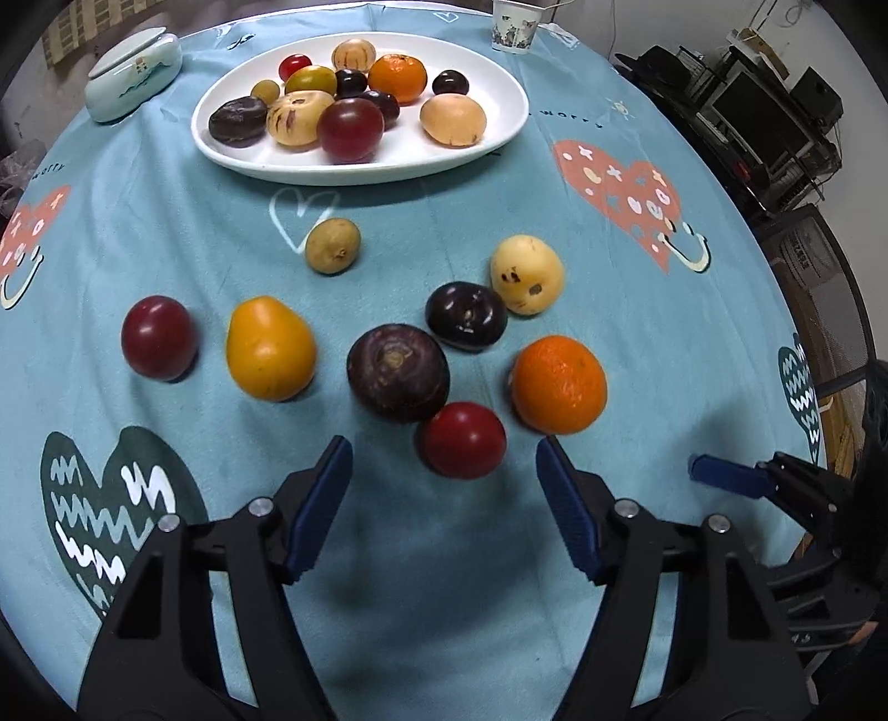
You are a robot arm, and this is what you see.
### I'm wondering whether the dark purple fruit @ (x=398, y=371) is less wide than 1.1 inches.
no

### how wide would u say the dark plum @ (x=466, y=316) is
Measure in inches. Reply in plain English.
To fit around the dark plum @ (x=466, y=316), the fingers should spread 1.4 inches.

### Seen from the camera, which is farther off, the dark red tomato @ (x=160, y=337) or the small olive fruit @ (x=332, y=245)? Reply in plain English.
Comparing the small olive fruit @ (x=332, y=245) and the dark red tomato @ (x=160, y=337), the more distant object is the small olive fruit.

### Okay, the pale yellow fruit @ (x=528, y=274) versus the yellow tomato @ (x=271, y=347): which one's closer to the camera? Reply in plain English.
Between the pale yellow fruit @ (x=528, y=274) and the yellow tomato @ (x=271, y=347), the lens is nearest to the yellow tomato.

